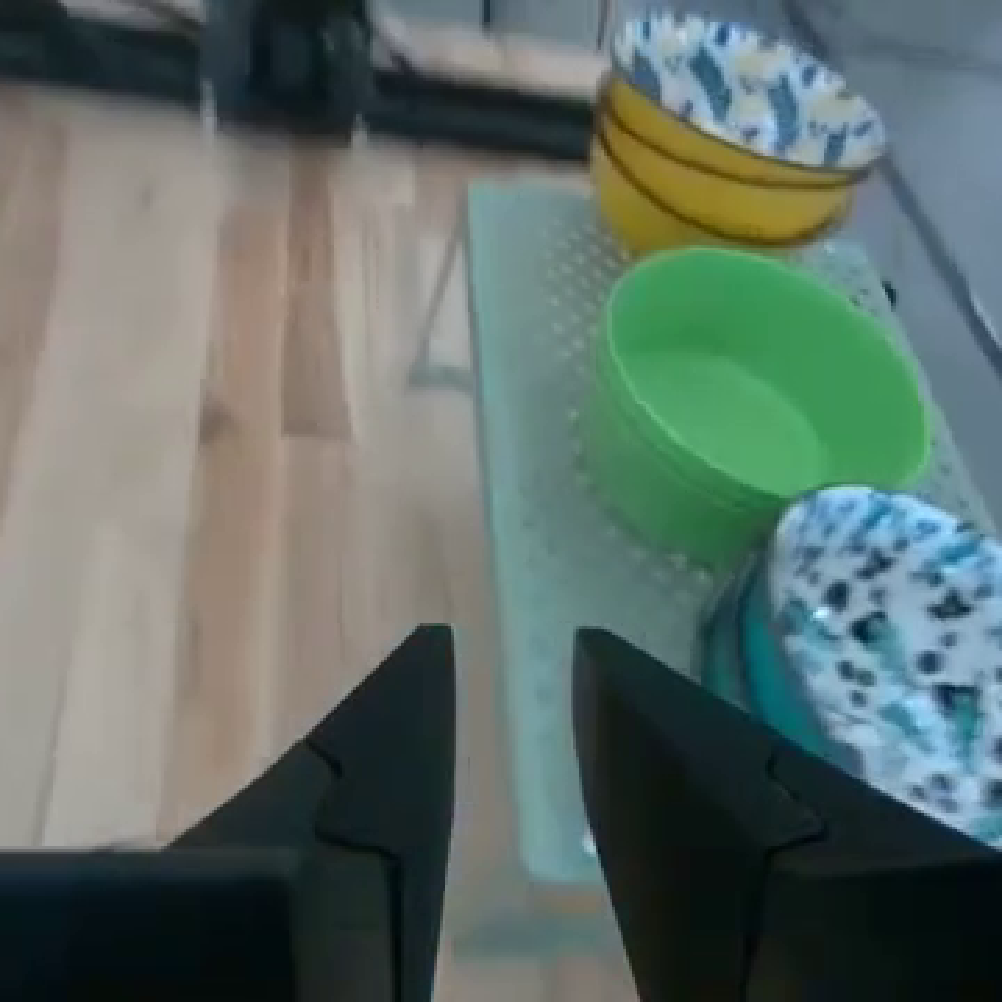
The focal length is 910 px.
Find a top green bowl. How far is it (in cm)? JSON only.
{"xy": [761, 377], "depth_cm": 37.0}
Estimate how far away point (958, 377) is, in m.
2.201
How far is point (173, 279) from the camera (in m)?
0.545
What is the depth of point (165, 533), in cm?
44.8
